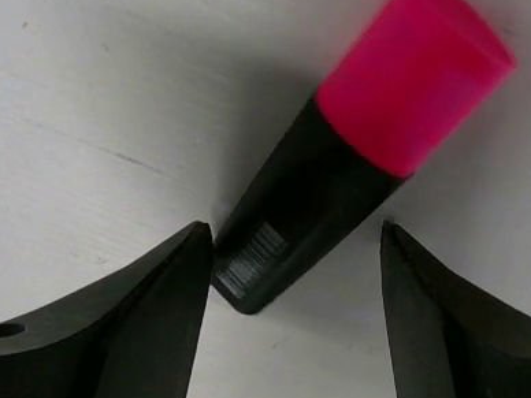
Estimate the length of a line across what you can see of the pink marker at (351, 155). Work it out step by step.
Physical size: about 2.8 cm
Opposite edges: (303, 109), (391, 193)
Apparent size = sqrt((391 - 303)^2 + (193 - 109)^2) = 122 px
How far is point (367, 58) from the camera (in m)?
0.104
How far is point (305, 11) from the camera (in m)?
0.110
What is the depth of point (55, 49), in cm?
12.5
